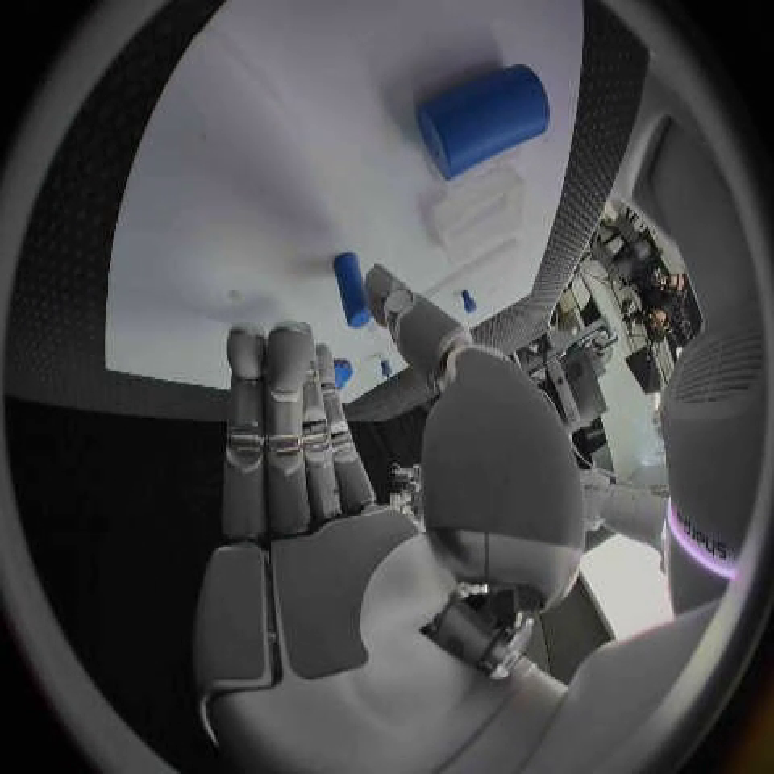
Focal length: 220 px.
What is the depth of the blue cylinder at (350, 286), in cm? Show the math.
Real size: about 4.1 cm
Endpoints: (343, 253), (360, 327)
Size in the image = sqrt((360 - 343)^2 + (327 - 253)^2) = 76 px
Depth = focal length * real size / size in the image = 220 * 4.1 / 76 = 11.9 cm
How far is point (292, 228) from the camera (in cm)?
10.7
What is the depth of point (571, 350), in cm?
109.7
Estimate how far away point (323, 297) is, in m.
0.166
